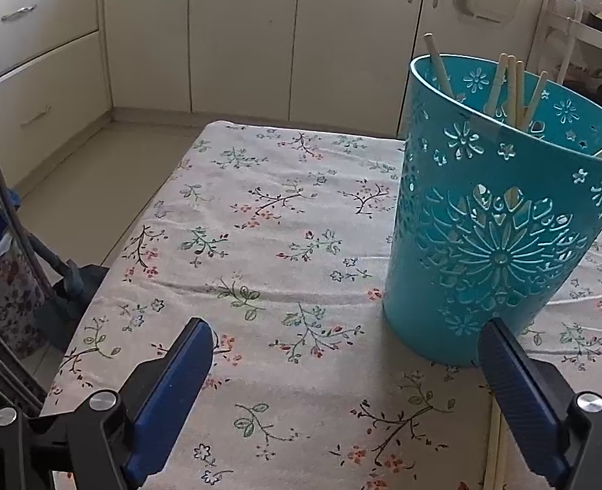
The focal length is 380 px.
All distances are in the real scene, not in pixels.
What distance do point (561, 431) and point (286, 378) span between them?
16.9 centimetres

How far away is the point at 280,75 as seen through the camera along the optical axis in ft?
3.831

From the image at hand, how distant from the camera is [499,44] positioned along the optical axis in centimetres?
93.4

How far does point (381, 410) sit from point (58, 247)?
3.241 ft

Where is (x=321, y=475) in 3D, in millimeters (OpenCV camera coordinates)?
(7, 117, 170)

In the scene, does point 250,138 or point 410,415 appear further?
point 250,138

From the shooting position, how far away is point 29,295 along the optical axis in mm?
608

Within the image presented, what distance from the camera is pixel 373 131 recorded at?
124.4cm

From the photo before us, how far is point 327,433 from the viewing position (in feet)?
0.617

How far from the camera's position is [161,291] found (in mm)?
254

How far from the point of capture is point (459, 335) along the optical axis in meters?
0.197

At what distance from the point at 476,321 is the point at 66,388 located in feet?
0.780

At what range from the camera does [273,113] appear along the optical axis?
126.8cm

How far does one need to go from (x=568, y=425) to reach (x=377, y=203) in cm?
29.7

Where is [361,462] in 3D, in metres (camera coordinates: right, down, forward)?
(0.028, 0.114, 0.175)

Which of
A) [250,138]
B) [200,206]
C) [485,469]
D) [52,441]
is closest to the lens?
[52,441]

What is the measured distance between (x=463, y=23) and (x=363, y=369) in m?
1.103

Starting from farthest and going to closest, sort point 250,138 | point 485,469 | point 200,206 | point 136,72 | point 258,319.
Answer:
point 136,72 → point 250,138 → point 200,206 → point 258,319 → point 485,469

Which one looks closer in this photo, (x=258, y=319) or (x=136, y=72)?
(x=258, y=319)

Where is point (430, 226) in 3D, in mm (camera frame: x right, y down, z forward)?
(60, -9, 171)

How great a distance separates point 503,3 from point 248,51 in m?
0.801

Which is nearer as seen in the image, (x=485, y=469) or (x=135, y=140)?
(x=485, y=469)

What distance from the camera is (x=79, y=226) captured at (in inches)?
37.47
